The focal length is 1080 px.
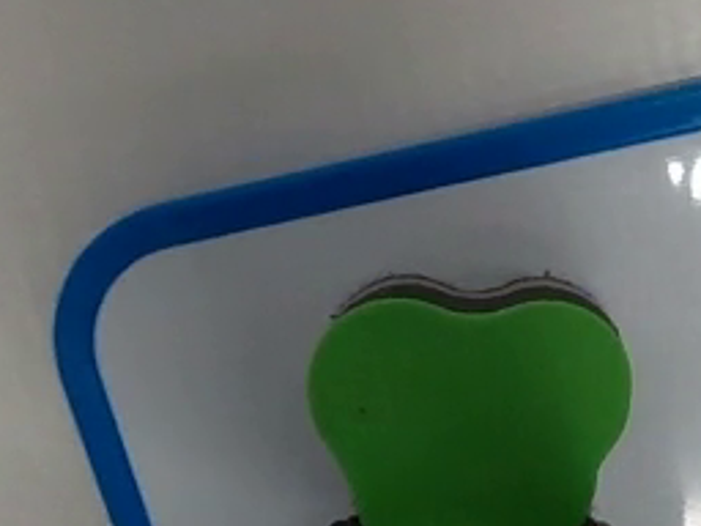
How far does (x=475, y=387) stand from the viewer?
5.03 inches

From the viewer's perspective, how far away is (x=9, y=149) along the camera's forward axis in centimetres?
16.0

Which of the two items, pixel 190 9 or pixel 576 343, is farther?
pixel 190 9

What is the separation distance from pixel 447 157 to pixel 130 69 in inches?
1.76

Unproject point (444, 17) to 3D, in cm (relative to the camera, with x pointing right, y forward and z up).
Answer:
(1.3, 14.7, 3.2)

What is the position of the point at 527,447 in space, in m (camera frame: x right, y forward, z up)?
(0.022, 0.129, -0.023)

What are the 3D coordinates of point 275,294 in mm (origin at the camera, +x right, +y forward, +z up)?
(-10, 157, -5)

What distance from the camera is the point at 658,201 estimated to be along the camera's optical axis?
0.476 feet

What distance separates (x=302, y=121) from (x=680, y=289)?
0.06 meters

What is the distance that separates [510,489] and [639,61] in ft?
0.19

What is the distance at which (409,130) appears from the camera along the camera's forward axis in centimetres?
15.0

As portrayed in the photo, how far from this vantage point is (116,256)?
160 millimetres

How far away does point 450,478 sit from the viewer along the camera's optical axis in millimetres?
132

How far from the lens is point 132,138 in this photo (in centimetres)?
15.7

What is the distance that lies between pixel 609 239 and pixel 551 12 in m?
0.03

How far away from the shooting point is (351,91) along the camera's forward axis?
0.494ft

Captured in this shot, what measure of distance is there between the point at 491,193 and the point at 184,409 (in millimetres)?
56

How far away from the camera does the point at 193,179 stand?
0.16m

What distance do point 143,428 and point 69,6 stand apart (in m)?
0.06
